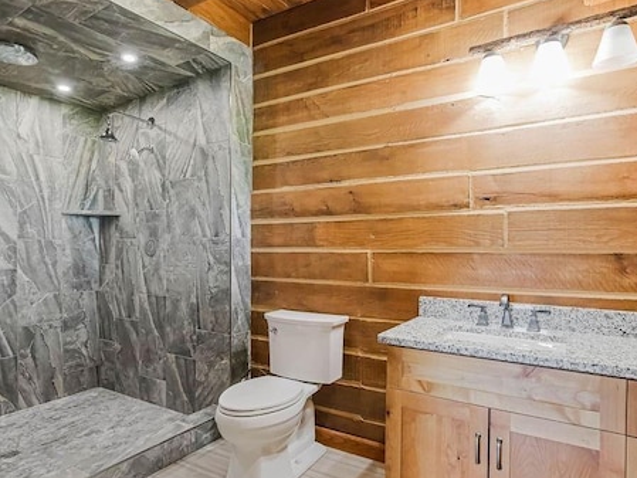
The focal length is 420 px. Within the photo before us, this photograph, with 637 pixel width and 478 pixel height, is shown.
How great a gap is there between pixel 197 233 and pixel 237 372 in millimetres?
1001

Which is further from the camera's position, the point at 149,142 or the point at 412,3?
the point at 149,142

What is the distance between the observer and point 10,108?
9.78ft

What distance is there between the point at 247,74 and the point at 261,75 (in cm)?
10

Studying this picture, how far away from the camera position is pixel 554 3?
208cm

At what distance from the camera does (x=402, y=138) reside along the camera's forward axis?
2.42 meters

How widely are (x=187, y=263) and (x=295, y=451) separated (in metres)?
1.45

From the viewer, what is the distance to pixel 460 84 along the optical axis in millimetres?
2278

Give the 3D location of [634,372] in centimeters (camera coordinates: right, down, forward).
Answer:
(104, 44, 146)

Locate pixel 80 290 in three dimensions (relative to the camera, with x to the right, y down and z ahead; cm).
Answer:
(-198, 42, 340)

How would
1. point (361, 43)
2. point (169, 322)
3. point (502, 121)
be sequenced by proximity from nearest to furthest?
point (502, 121) → point (361, 43) → point (169, 322)

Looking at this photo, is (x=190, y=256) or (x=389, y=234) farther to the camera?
(x=190, y=256)

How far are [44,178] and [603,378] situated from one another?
365cm

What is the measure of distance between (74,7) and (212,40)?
0.80 m

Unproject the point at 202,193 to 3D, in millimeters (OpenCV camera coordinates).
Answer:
(-824, -319, 2935)

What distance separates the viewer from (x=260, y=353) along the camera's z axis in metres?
2.93

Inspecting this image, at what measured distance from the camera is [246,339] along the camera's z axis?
116 inches

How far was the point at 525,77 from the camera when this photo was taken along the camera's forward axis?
2.13 meters

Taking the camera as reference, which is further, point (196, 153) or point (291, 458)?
point (196, 153)

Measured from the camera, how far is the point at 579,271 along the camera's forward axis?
2.03m

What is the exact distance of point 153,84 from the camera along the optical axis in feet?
9.96

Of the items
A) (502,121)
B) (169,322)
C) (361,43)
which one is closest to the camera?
(502,121)

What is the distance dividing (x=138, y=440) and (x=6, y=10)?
2.43 meters
